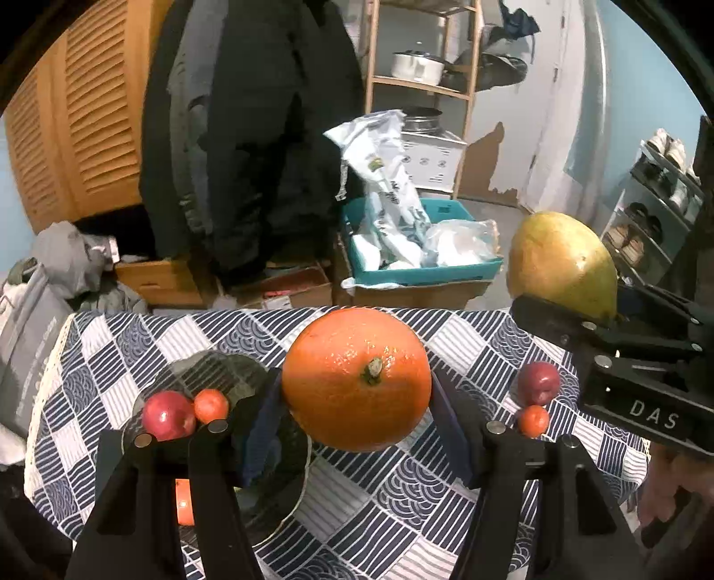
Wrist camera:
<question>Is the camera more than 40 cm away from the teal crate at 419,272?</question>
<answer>yes</answer>
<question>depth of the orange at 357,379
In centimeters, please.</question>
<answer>Estimated at 9.0 cm.</answer>
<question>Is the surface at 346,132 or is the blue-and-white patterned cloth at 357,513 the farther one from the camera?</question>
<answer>The farther one is the surface at 346,132.</answer>
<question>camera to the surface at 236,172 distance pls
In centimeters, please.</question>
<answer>That's 41.6 cm.</answer>
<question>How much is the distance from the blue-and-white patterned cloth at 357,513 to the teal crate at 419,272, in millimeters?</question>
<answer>About 435 mm apart.</answer>
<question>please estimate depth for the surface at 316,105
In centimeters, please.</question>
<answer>Its depth is about 42.9 cm.</answer>
